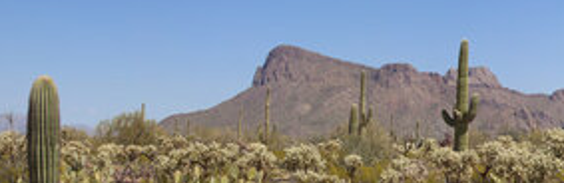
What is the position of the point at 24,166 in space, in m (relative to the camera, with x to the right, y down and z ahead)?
(-5.83, 1.73, 16.51)

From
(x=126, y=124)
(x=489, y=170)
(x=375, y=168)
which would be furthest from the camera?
(x=126, y=124)

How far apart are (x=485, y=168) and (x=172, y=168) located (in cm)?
613

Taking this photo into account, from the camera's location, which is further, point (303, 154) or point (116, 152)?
point (116, 152)

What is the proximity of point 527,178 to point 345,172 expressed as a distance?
410 cm

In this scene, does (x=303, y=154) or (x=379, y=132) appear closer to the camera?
(x=303, y=154)

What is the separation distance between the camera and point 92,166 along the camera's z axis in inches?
593

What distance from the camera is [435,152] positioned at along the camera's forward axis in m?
14.3

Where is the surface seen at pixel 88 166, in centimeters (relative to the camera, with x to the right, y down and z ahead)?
(-431, 170, 1609)

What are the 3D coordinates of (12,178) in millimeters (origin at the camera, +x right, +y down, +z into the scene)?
(-5553, 1823, 15035)

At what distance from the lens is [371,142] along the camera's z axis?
2217 cm

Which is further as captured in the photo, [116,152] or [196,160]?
[116,152]

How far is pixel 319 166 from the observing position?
14.5 meters

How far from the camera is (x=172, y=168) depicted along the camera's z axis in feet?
45.7

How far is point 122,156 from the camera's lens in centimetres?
2033

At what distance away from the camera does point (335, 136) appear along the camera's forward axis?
100 feet

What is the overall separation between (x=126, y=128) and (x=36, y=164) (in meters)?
18.3

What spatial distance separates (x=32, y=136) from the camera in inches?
383

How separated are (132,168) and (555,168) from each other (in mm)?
8593

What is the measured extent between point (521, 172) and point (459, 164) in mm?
1281

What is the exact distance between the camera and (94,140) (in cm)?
2859

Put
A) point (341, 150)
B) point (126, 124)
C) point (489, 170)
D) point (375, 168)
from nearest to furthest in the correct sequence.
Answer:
point (489, 170) < point (375, 168) < point (341, 150) < point (126, 124)

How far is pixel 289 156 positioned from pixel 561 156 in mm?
6209
